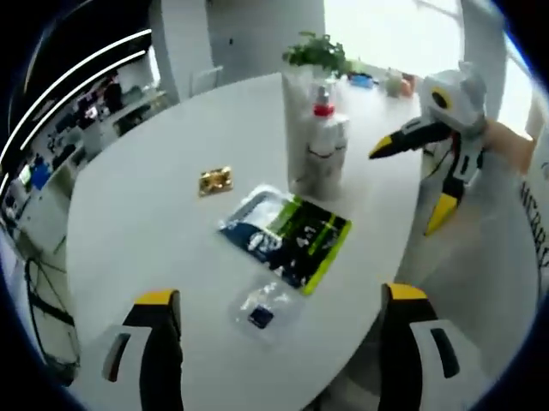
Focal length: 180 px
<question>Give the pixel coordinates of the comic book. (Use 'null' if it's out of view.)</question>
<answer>null</answer>
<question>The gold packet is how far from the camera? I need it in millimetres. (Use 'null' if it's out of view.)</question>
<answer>323 mm.</answer>
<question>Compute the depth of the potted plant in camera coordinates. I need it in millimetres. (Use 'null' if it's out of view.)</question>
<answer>692 mm.</answer>
